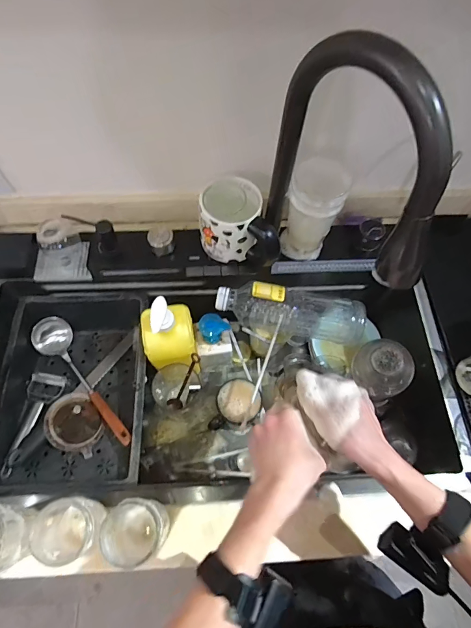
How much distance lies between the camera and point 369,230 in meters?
0.624

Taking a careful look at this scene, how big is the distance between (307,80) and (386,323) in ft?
1.684

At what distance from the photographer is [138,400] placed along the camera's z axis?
609 mm

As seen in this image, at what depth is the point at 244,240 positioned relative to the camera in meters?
0.593

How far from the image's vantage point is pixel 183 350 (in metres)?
0.616

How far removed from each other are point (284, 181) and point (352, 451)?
14.02 inches

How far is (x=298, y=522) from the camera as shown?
0.505 m

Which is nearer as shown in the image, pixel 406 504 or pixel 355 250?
pixel 406 504

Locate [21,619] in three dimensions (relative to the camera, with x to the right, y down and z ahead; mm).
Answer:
(-598, 851, 1033)

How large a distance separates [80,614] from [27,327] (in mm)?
945

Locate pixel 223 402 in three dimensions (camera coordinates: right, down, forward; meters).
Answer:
(-0.022, 0.162, 0.680)

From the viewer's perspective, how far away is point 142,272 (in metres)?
0.659

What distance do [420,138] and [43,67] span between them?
31.53 inches

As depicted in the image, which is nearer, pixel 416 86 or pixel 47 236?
pixel 416 86

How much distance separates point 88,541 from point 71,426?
241 millimetres

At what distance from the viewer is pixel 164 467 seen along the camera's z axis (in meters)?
0.696

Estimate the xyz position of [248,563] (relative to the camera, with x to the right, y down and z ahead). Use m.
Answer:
(0.012, 0.225, 0.334)

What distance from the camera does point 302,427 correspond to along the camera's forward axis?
1.439ft

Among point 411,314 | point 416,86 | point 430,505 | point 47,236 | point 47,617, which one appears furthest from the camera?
point 47,617

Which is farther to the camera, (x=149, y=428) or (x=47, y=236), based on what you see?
(x=149, y=428)

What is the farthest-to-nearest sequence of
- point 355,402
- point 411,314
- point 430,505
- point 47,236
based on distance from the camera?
point 411,314 > point 47,236 > point 355,402 > point 430,505

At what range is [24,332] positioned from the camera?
666 millimetres

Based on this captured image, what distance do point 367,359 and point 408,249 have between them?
0.199m
